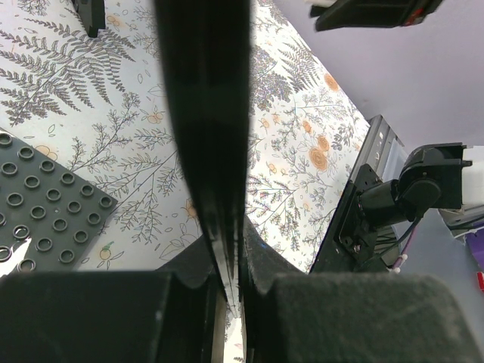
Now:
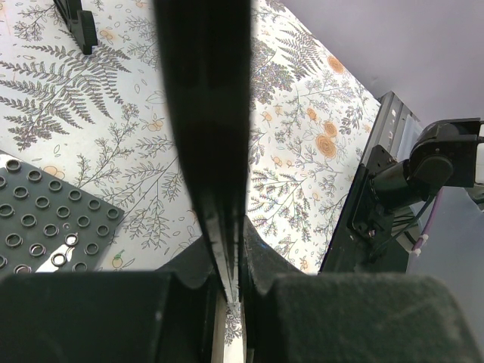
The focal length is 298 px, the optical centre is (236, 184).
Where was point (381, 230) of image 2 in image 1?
[366, 246]
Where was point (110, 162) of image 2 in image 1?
[107, 149]
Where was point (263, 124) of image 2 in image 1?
[261, 130]
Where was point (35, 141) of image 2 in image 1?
[29, 117]
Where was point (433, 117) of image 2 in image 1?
[417, 143]
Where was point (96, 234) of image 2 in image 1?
[86, 221]
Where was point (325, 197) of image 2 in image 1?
[315, 208]
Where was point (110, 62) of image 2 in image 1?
[114, 48]
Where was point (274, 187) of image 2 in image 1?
[267, 194]
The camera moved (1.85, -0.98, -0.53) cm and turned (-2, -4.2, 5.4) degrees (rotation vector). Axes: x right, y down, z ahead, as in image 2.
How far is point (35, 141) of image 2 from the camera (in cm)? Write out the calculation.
Same point in image 1: (29, 117)
Lens distortion: small
Corrected for the turn = (29, 117) rotated by (2, 4.2, -5.4) degrees = (53, 127)
Shift in x = 53 - 35 = 18 px
Pixels from centre = 53 - 236 = -183 px
Depth = (focal length * move right - pixels from centre * move ahead) / shift = (298 * 1.85 - (-183) * (-0.53)) / 18 = (551.3 - 96.99) / 18 = 454.31 / 18 = 25.2 cm
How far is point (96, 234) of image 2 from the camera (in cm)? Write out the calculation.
Same point in image 1: (86, 221)
Lens distortion: small
Corrected for the turn = (86, 221) rotated by (2, 4.2, -5.4) degrees = (116, 222)
Shift in x = 116 - 96 = 20 px
Pixels from centre = 116 - 236 = -120 px
Depth = (focal length * move right - pixels from centre * move ahead) / shift = (298 * 1.85 - (-120) * (-0.53)) / 20 = (551.3 - 63.6) / 20 = 487.7 / 20 = 24.4 cm
